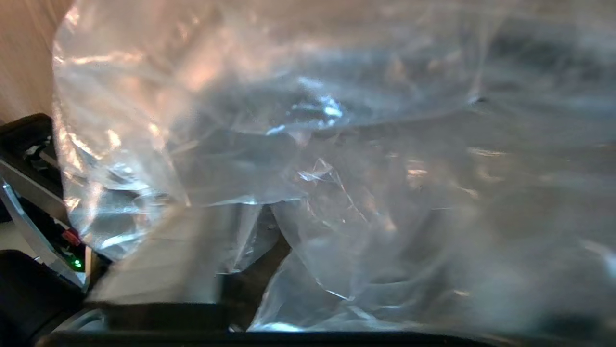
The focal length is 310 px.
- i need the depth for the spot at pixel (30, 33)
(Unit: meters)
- It's roughly 0.635 m from the lens.
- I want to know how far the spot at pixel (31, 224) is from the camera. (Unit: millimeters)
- It's 554 mm away.
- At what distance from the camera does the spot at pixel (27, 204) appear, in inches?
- 20.3 in from the camera.
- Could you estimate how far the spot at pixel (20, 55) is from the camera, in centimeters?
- Maybe 71.5 cm.
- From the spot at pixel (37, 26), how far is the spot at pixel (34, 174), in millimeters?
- Looks like 410 mm.
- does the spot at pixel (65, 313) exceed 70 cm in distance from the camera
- No
